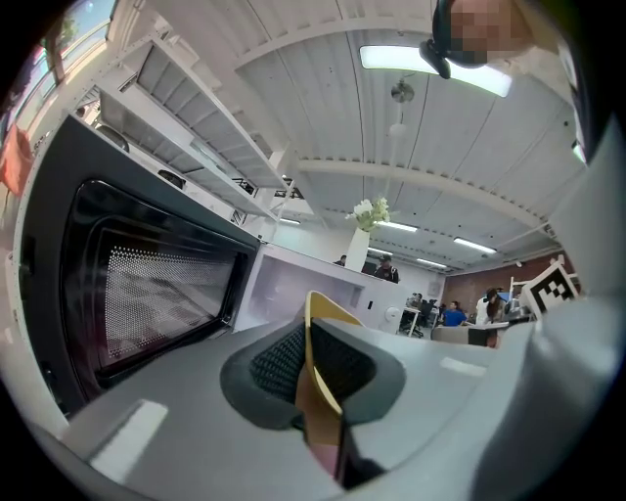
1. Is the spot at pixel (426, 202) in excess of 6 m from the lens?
no
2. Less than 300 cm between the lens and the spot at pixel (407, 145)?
yes
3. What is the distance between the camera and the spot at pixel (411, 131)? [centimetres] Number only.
130.6
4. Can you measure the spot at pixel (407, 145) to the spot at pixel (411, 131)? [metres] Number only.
0.232
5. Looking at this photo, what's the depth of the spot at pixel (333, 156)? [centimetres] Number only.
226.5
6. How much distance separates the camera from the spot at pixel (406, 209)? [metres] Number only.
2.864
